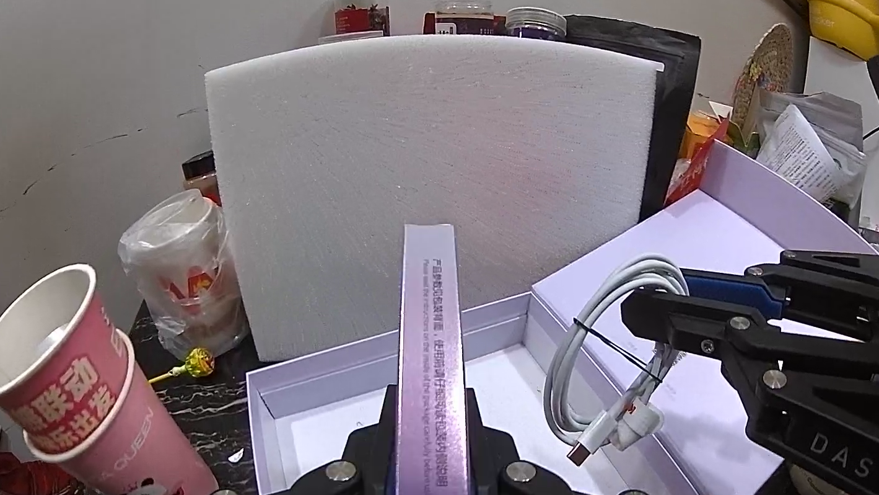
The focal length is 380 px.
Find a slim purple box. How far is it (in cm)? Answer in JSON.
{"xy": [432, 327], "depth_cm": 8.9}
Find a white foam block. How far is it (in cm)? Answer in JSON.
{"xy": [428, 160], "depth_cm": 24.4}
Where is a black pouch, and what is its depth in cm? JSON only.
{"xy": [670, 67], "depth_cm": 22.1}
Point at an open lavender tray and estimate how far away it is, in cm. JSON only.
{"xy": [280, 396], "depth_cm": 25.0}
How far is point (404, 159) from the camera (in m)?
0.242
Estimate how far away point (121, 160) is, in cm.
34.3
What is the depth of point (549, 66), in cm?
21.5
